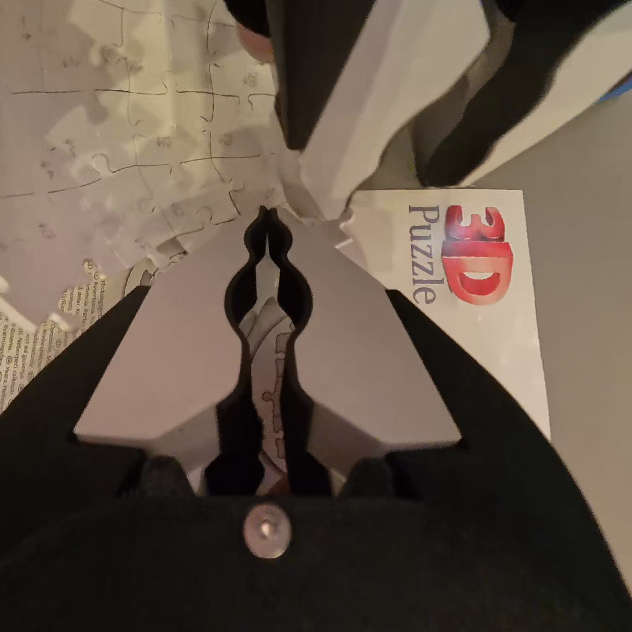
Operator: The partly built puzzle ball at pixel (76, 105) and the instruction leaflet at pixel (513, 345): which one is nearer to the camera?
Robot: the partly built puzzle ball
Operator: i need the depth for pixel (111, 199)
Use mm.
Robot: 118 mm
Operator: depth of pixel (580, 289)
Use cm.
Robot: 15.6 cm
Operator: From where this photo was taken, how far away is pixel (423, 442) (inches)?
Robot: 2.8 in
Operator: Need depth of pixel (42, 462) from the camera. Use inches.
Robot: 2.3 in
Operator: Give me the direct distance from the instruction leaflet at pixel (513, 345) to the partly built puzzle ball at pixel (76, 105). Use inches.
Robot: 6.4 in
